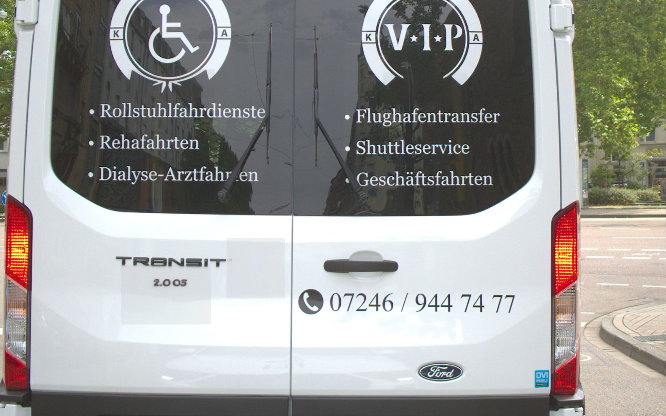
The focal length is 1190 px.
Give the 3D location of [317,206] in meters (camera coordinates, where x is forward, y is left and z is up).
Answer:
(3.80, 0.04, -0.01)

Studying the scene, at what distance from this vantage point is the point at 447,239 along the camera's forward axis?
3822 mm

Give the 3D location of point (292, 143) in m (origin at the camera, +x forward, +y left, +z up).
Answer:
(3.78, 0.12, 0.19)

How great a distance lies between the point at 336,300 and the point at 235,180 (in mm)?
497

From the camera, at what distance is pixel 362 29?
12.5ft

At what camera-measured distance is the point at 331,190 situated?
378cm

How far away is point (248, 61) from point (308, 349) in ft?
3.06

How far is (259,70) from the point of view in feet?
12.8

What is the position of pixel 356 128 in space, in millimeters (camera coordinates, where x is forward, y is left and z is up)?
(3671, -78, 232)

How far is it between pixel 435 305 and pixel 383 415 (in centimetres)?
38

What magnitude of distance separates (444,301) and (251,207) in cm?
69

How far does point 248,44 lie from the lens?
3.90 meters

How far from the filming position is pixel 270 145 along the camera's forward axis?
12.4ft

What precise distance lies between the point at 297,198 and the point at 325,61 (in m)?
0.45

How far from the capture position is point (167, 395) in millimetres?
3753

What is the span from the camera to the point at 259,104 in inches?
150

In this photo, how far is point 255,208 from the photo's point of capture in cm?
377

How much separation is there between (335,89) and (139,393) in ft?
3.72
